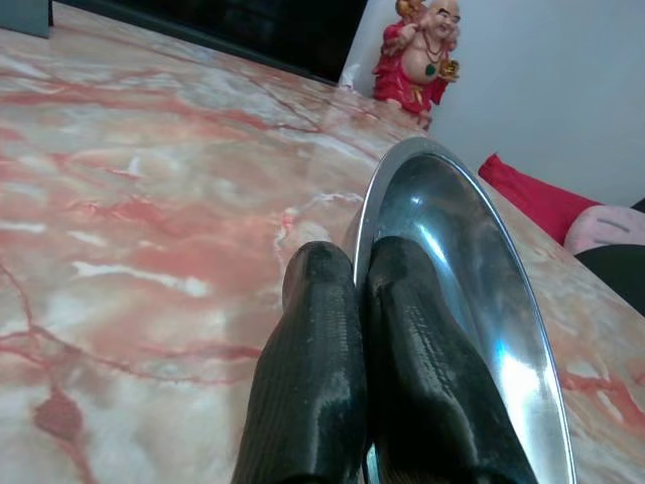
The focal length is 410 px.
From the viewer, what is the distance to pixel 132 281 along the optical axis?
0.760 ft

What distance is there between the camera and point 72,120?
0.36m

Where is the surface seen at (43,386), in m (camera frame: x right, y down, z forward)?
(-0.118, 0.060, 0.168)

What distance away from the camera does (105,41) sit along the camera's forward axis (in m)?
0.58

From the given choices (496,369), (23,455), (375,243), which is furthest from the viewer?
(496,369)

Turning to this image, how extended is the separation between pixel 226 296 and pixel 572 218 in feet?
3.36

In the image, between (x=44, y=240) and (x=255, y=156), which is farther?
(x=255, y=156)

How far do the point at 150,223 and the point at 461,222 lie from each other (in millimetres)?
203

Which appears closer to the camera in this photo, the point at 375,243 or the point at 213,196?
the point at 375,243

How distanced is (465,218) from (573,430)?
0.565ft

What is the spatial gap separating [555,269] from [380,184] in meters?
0.46

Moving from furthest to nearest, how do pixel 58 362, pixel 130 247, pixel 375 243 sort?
1. pixel 130 247
2. pixel 58 362
3. pixel 375 243

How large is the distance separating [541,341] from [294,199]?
239 millimetres

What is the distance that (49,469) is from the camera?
0.15 m

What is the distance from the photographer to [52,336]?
7.39 inches

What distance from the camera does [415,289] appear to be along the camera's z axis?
76 mm

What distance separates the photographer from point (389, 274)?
0.276ft

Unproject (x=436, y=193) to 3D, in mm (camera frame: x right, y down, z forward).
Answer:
(50, -22, 187)

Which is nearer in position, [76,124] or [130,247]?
[130,247]

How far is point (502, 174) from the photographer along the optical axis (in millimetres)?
1057

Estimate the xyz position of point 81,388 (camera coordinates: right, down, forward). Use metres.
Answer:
(-0.105, 0.062, 0.173)

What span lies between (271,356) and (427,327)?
0.03 m

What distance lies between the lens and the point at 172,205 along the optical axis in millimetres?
306
